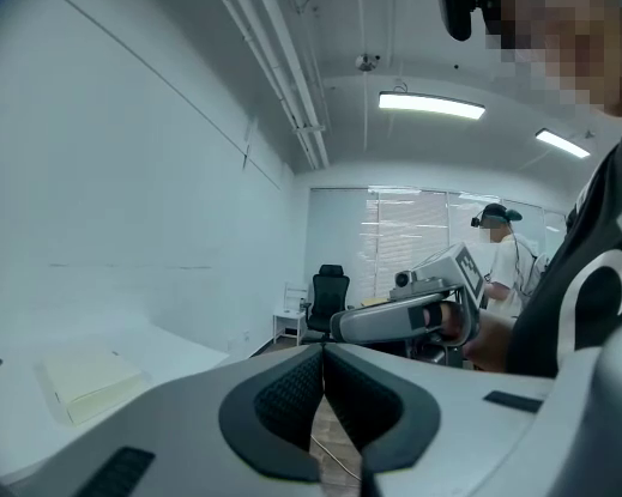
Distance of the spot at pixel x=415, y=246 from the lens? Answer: Maybe 2.44m.
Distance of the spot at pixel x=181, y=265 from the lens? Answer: Maybe 1.04m.
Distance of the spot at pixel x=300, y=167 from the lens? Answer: Maybe 2.96m.
